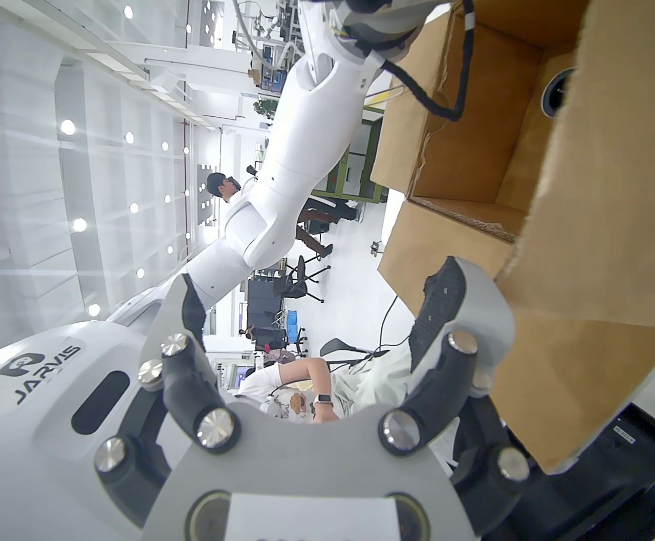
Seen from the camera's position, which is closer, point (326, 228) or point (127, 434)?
point (127, 434)

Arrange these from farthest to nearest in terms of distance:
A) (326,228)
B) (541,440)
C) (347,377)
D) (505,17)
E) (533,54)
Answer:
(326,228) → (347,377) → (533,54) → (505,17) → (541,440)

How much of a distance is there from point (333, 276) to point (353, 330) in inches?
36.76

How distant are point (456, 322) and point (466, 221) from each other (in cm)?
22.0

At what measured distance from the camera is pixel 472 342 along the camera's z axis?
7.0 cm

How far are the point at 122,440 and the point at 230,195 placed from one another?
234.8 centimetres

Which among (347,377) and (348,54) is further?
(347,377)

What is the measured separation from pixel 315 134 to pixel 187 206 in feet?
23.845

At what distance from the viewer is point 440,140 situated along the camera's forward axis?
0.330 meters

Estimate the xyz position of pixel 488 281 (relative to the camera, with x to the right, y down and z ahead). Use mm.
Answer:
(59, 7, 82)

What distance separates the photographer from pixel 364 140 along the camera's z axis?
6.232 feet

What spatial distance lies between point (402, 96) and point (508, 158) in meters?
0.190

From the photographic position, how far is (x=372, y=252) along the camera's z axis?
2.162m

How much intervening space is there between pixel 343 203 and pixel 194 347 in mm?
2435

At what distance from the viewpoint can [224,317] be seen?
18.121 ft

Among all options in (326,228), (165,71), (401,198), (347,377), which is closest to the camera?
(401,198)

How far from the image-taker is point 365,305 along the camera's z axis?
7.413ft

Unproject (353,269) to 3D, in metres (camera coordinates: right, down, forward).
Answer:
(0.366, 0.082, 2.592)

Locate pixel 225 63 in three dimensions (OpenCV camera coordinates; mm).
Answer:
(-1920, -4096, 4805)

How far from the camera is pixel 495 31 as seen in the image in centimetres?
27.1

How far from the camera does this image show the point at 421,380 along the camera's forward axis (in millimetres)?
70

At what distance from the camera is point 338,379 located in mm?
1009

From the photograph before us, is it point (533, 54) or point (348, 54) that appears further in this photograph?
point (533, 54)
